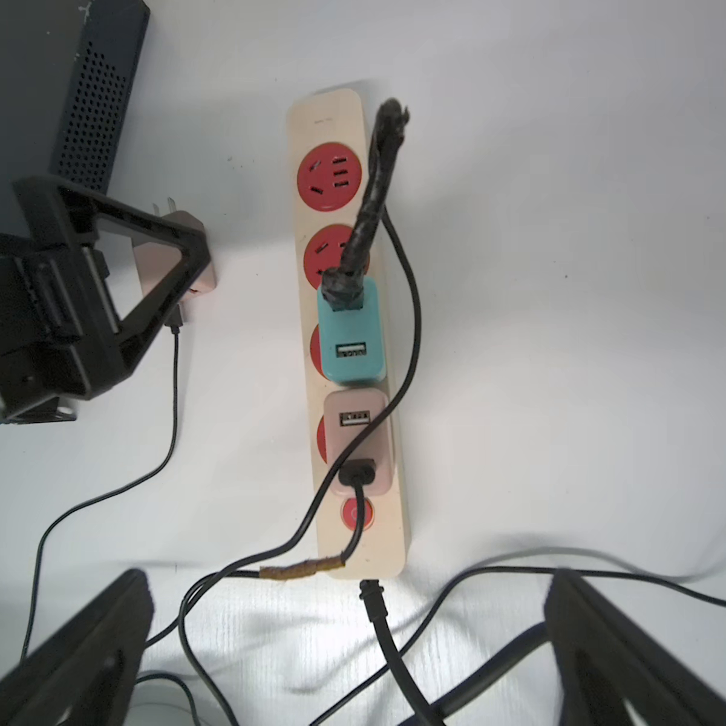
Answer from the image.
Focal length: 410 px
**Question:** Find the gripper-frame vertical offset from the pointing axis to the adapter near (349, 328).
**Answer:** In gripper coordinates, the vertical correction needed to align with the adapter near (349, 328) is 2.3 cm up.

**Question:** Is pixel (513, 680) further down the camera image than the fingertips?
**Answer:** Yes.

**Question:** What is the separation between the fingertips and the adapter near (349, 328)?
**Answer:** Looks like 9.6 cm.

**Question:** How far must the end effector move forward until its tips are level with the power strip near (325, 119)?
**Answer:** Approx. 20.3 cm.

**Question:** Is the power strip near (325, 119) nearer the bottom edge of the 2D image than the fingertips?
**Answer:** No.

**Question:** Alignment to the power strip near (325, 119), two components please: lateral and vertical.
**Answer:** 1.4 cm left and 9.7 cm up to line up with the power strip near (325, 119).

